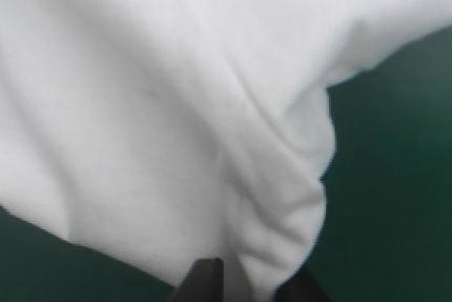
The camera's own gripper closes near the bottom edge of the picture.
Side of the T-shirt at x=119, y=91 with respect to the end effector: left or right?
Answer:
left
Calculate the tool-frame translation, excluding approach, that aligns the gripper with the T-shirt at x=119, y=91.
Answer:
left 3 cm / up 4 cm
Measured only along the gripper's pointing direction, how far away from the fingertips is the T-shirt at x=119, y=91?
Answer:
roughly 3 cm
